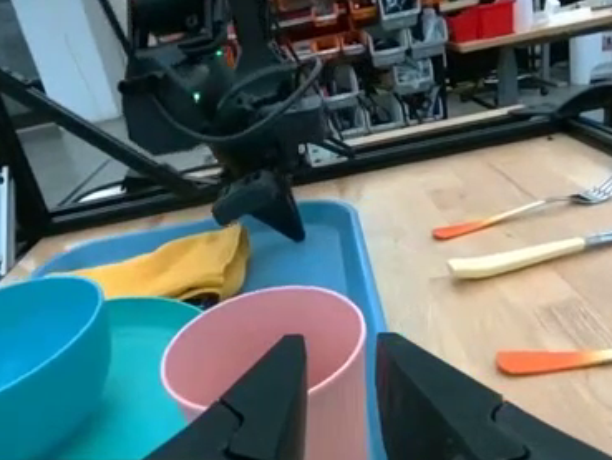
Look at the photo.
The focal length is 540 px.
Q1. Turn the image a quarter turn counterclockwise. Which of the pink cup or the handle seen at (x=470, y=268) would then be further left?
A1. The handle.

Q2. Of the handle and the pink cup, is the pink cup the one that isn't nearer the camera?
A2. No.

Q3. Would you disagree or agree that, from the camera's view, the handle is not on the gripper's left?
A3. Agree.

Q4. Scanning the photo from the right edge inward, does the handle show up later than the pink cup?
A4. No.

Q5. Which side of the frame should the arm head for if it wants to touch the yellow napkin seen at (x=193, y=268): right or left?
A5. Left.

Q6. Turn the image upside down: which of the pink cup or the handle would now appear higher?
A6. The pink cup.

